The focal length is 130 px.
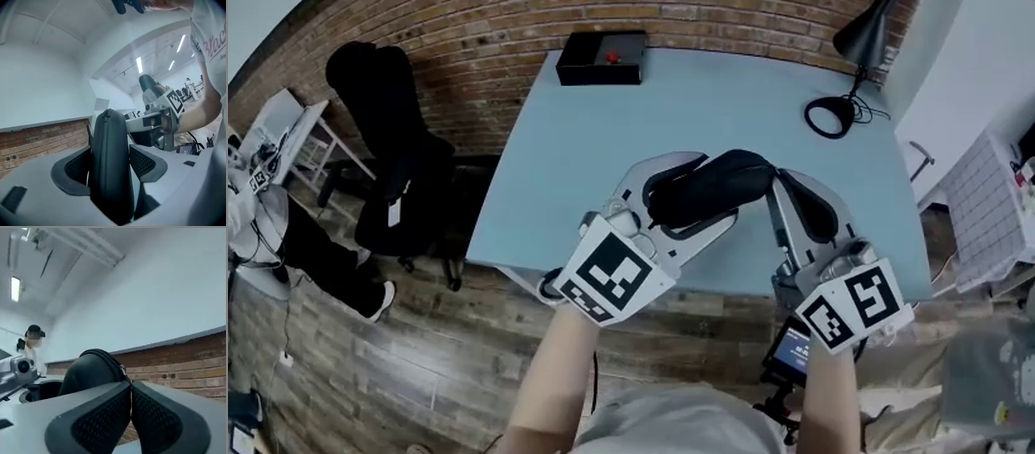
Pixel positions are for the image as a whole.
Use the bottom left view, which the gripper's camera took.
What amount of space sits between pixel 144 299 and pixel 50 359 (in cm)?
347.0

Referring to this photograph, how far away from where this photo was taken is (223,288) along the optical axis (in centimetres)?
60.8

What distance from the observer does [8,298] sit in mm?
3850

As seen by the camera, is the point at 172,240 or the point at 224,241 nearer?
the point at 224,241

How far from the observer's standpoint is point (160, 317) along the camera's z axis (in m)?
1.014

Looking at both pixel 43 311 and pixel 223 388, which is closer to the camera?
pixel 223 388

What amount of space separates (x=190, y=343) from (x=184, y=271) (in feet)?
1.915

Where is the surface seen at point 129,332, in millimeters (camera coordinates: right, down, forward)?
(155, -86, 1316)

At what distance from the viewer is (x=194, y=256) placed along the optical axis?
82.0 centimetres

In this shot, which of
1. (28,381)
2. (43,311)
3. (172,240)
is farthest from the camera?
(43,311)

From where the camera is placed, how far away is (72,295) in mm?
3446

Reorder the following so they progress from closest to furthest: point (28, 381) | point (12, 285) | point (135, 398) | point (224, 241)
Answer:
point (135, 398) → point (28, 381) → point (224, 241) → point (12, 285)

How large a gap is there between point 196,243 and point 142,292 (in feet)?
2.248

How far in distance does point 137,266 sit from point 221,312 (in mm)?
1202

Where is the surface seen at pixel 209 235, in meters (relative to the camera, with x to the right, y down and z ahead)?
(0.770, -0.839, 0.708)

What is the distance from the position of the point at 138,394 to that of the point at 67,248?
2.748 meters

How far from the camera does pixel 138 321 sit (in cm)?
123.2

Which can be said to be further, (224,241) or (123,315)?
(123,315)

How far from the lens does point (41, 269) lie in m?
2.627

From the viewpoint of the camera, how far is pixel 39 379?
0.197 meters

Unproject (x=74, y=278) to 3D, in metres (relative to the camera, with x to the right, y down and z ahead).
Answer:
(-0.900, -1.379, 2.831)

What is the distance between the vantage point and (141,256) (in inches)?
58.02

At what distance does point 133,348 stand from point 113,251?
157.6 cm
